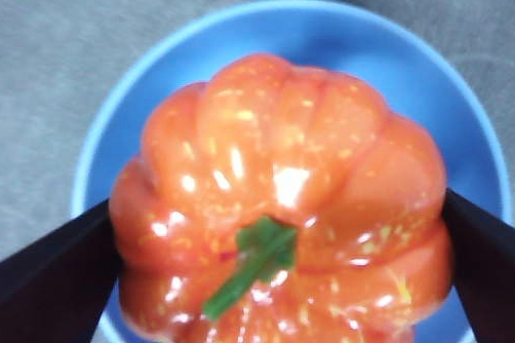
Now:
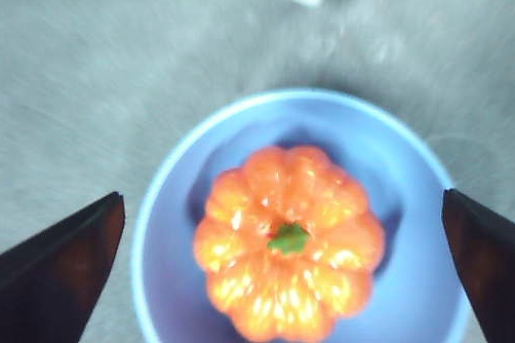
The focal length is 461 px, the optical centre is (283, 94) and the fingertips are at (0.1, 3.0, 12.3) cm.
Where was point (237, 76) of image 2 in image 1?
out of view
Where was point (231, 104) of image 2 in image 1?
[202, 16]
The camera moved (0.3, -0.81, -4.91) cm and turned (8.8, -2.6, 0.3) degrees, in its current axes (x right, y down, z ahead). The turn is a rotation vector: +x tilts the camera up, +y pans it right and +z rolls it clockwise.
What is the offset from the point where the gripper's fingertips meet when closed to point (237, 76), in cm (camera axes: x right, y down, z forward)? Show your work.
Same point in image 1: out of view, so can't triangulate
Depth by eye ≈ 25.7 cm
Right of the camera = (x - centre x) * depth / focal length = (237 - 283) * 25.7 / 461 = -2.6 cm
Down from the camera = (y - centre y) * depth / focal length = (76 - 94) * 25.7 / 461 = -1.0 cm
Offset = (right, down, depth) - fingertips = (-2.6, -1.0, 25.7) - (0.1, 3.0, 12.3) = (-2.7, -4.0, 13.4) cm
Between the fingers? no
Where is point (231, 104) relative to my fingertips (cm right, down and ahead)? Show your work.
Same point in image 1: (202, 16)
Lens distortion: small
With the camera's turn undone = (202, 16) rotated by (-8.8, 2.6, -0.3) degrees = (224, 88)
Disparity in y = 88 - 104 = -16 px
Pixels from centre = 88 - 94 = -6 px
Depth = (focal length * move down - pixels from centre * move ahead) / disparity = (461 * (-0.81) - (-6) * (-4.91)) / (-16) = (-373.41 - 29.46) / (-16) = -402.87 / (-16) = 25.2 cm
Right of the camera = (x - centre x) * depth / focal length = (231 - 283) * 25.2 / 461 = -2.8 cm
Down from the camera = (y - centre y) * depth / focal length = (104 - 94) * 25.2 / 461 = 0.5 cm
Offset = (right, down, depth) - fingertips = (-2.8, 0.5, 25.2) - (0.1, 3.0, 12.3) = (-2.9, -2.5, 12.9) cm
Between the fingers? no
